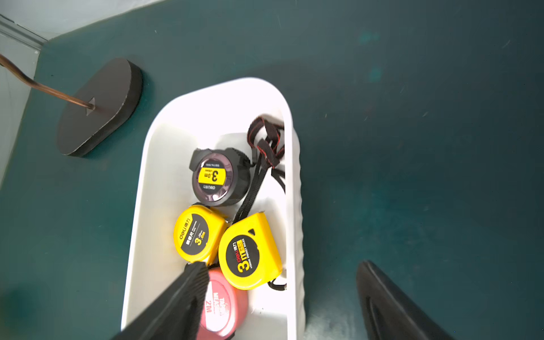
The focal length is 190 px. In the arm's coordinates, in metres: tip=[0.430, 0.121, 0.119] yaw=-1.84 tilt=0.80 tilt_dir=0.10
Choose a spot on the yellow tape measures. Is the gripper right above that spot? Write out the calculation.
Yellow tape measures: pixel (250, 253)
Spot straight below the gripper: (298, 260)
Offset right in the picture ~ -0.054 m
Offset up in the picture ~ -0.003 m
Picture right, in the arm's axes = (cos(yaw), sin(yaw)) = (cos(-1.84), sin(-1.84)) = (-0.266, -0.964)
Picture up, in the arm's axes = (-sin(yaw), cos(yaw)) = (0.964, -0.266)
Move = offset right * picture right + offset up * picture up = -0.054 * (-0.266, -0.964) + (-0.003) * (0.964, -0.266) = (0.011, 0.053) m
New position = tip + move = (0.430, 0.121) + (0.011, 0.053) = (0.441, 0.174) m
Distance to move = sqrt(0.011**2 + 0.053**2) = 0.054 m
Lined up (within 0.02 m)? 0.054 >= 0.02, so no
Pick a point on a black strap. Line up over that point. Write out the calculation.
Black strap: pixel (255, 183)
Spot straight below the gripper: (298, 260)
Offset right in the picture ~ -0.059 m
Offset up in the picture ~ 0.064 m
Picture right, in the arm's axes = (cos(yaw), sin(yaw)) = (cos(-1.84), sin(-1.84)) = (-0.266, -0.964)
Picture up, in the arm's axes = (-sin(yaw), cos(yaw)) = (0.964, -0.266)
Move = offset right * picture right + offset up * picture up = -0.059 * (-0.266, -0.964) + 0.064 * (0.964, -0.266) = (0.077, 0.040) m
New position = tip + move = (0.430, 0.121) + (0.077, 0.040) = (0.507, 0.161) m
Distance to move = sqrt(0.077**2 + 0.040**2) = 0.087 m
Lined up before the move (within 0.02 m)? 0.087 >= 0.02, so no
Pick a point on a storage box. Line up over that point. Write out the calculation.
Storage box: pixel (152, 183)
Spot straight below the gripper: (298, 260)
Offset right in the picture ~ -0.163 m
Offset up in the picture ~ 0.062 m
Picture right, in the arm's axes = (cos(yaw), sin(yaw)) = (cos(-1.84), sin(-1.84)) = (-0.266, -0.964)
Picture up, in the arm's axes = (-sin(yaw), cos(yaw)) = (0.964, -0.266)
Move = offset right * picture right + offset up * picture up = -0.163 * (-0.266, -0.964) + 0.062 * (0.964, -0.266) = (0.103, 0.141) m
New position = tip + move = (0.430, 0.121) + (0.103, 0.141) = (0.533, 0.262) m
Distance to move = sqrt(0.103**2 + 0.141**2) = 0.175 m
Lined up before the move (within 0.02 m)? 0.175 >= 0.02, so no
